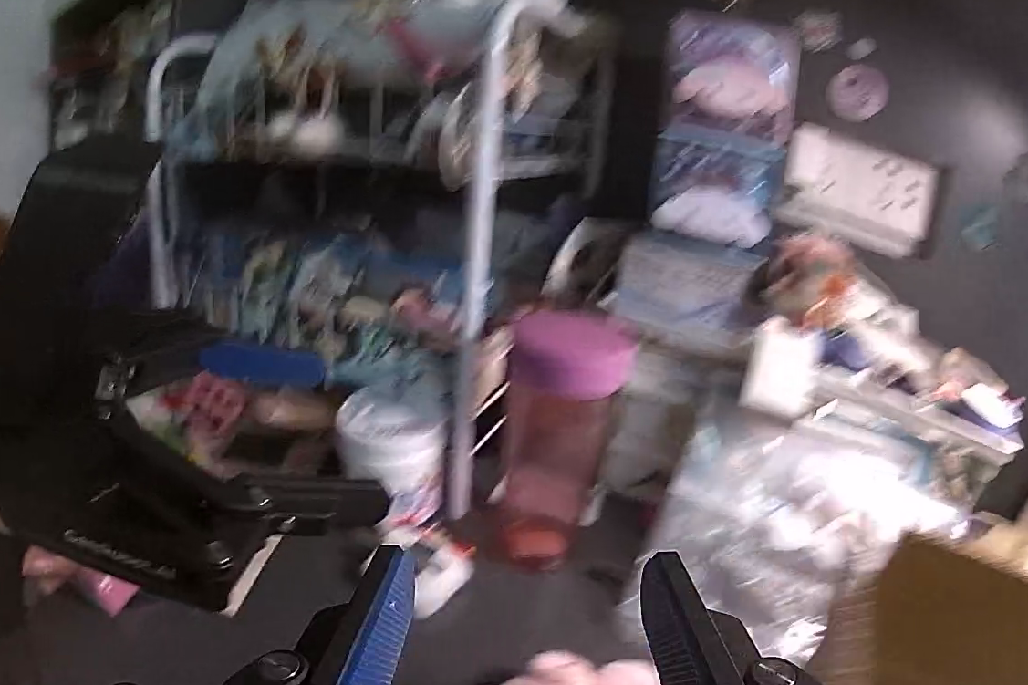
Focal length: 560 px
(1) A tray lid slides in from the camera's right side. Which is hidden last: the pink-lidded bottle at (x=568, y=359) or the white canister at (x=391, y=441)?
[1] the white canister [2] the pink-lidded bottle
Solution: 1
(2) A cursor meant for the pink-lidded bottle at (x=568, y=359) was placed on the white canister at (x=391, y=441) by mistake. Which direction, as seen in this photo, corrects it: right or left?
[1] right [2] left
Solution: 1
